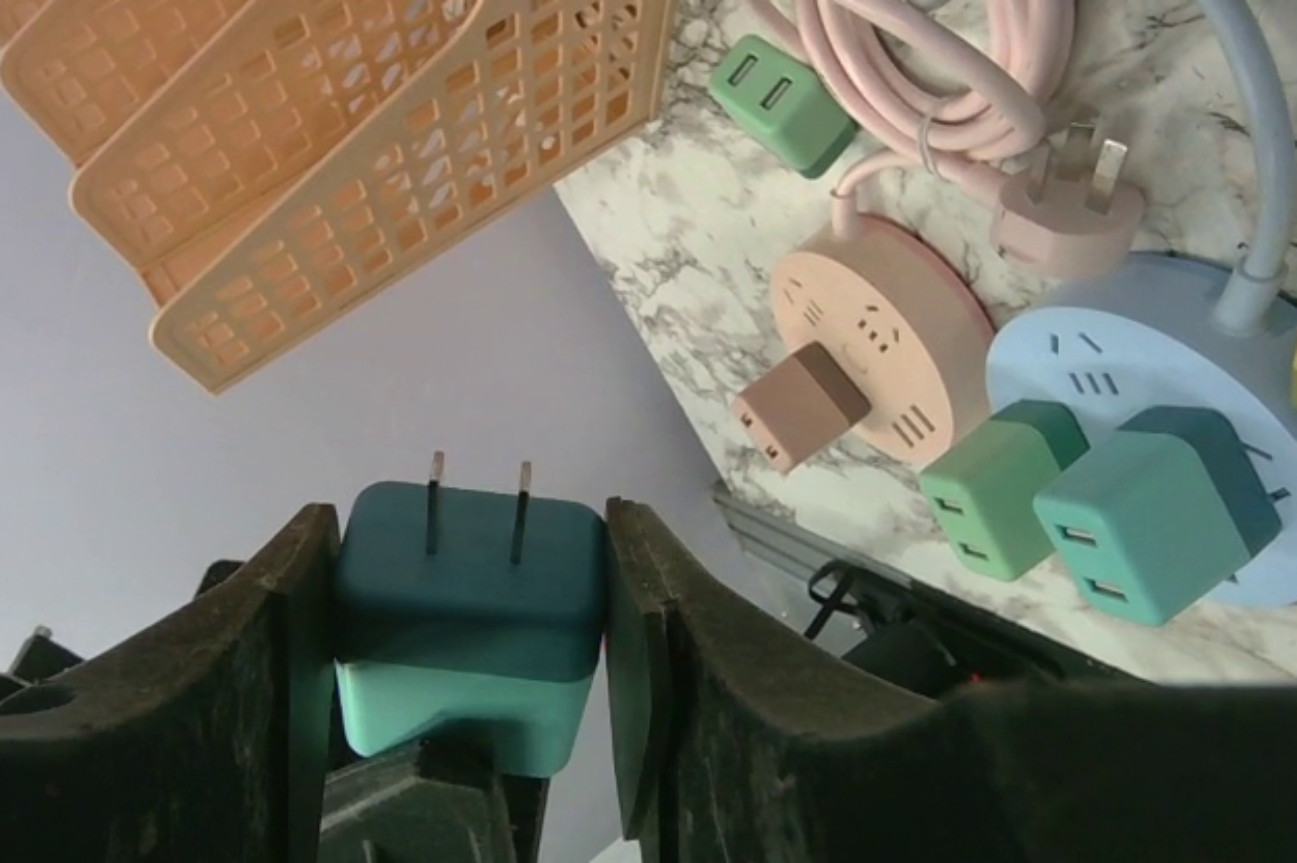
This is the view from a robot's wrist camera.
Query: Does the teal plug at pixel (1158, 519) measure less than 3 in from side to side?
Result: Yes.
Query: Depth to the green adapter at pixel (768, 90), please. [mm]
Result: 316 mm.
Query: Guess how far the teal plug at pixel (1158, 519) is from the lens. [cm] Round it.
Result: 23 cm.
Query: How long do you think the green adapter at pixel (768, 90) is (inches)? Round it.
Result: 2 in.
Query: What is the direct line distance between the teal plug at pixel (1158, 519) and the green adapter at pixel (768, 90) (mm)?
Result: 183 mm.
